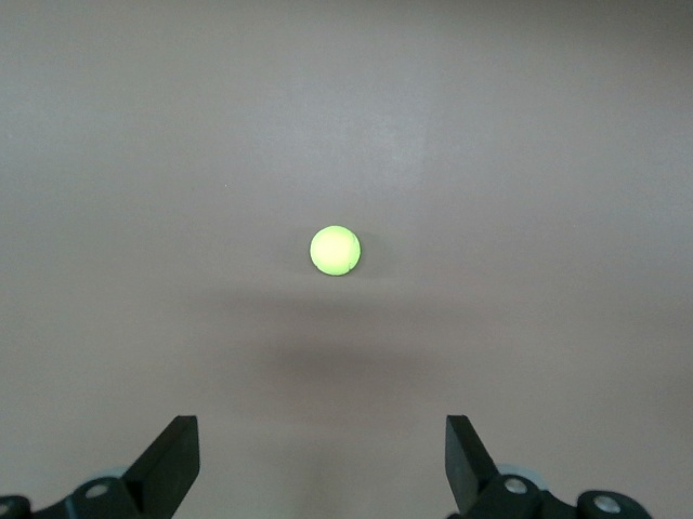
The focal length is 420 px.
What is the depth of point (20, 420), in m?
0.64
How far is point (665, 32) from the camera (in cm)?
54.2
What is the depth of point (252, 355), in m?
0.61
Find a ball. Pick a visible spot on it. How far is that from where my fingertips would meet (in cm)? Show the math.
Where the fingertips would meet: pixel (323, 422), depth ≈ 16.4 cm
Ball: pixel (335, 249), depth ≈ 54.1 cm
Forward = object depth - fingertip depth = 54.1 - 16.4 = 37.7 cm
Right of the fingertips ≈ -0.9 cm
Down from the fingertips ≈ -8.2 cm
Distance = √(forward² + right² + down²) = √(37.7² + (-0.9)² + (-8.2)²) = 38.6 cm
